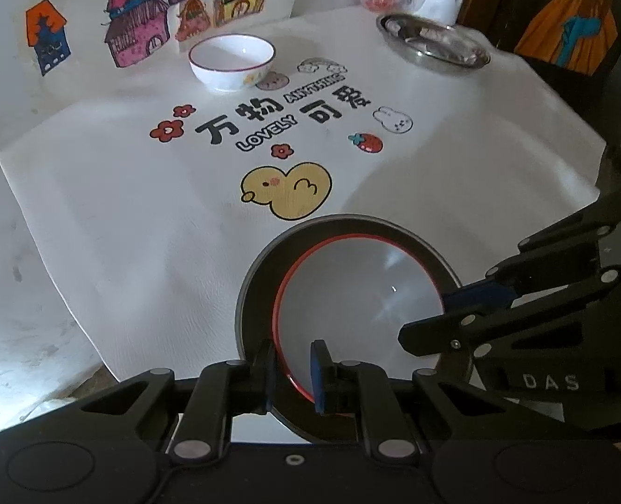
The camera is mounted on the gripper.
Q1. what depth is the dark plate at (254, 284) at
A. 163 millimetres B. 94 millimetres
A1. A.

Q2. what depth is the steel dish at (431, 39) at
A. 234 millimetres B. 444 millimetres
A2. B.

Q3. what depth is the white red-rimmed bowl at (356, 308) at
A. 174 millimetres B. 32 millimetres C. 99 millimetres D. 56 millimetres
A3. A.

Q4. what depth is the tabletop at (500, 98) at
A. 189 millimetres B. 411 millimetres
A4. B.

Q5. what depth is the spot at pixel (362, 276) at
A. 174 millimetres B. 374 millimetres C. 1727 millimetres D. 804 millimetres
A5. A.

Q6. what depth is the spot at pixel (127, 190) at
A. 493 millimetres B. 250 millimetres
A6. B.

